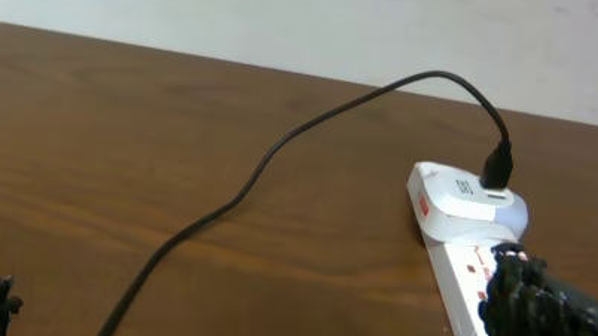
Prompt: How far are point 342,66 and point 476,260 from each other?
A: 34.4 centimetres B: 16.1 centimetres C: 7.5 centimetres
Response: A

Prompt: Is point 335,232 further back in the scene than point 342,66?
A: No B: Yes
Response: A

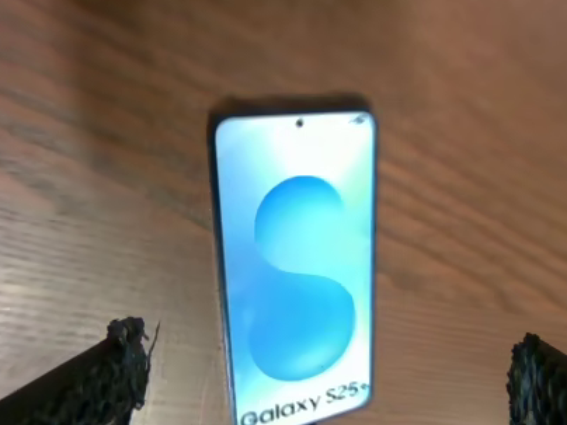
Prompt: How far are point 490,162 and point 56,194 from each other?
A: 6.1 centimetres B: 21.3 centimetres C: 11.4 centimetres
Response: B

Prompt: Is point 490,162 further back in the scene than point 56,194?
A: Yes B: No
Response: A

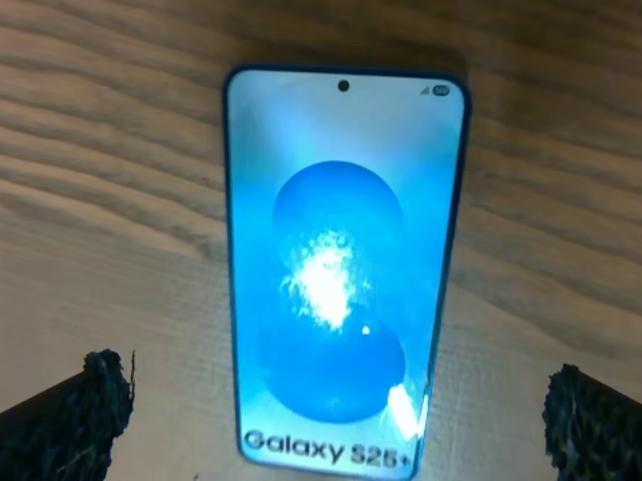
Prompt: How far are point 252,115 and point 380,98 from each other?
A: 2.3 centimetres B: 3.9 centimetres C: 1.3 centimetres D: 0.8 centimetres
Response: B

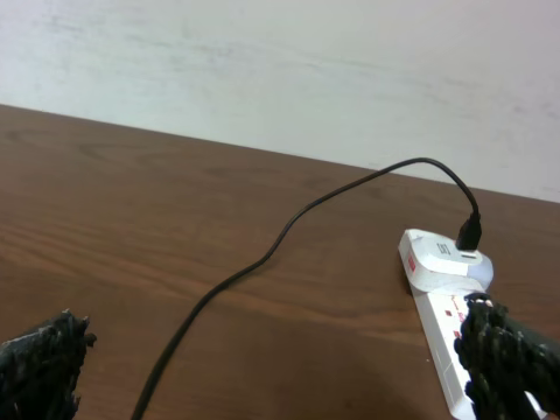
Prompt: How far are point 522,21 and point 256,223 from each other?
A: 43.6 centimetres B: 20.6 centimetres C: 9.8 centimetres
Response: A

